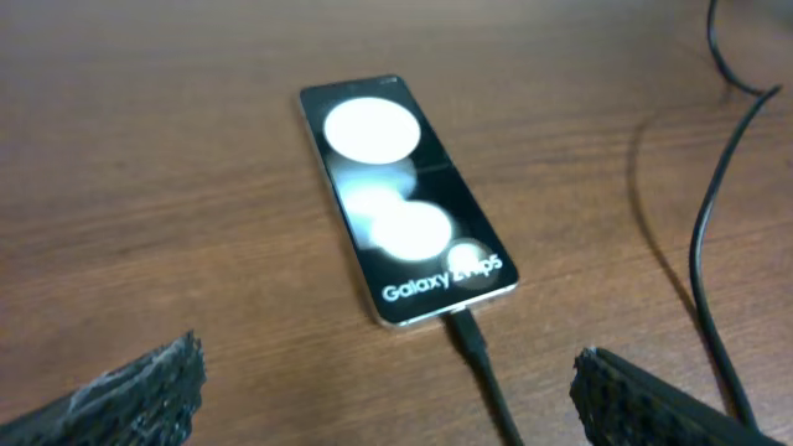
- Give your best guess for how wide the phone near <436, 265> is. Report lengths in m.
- 0.069 m
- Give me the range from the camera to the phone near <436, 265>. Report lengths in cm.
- 18.8 cm
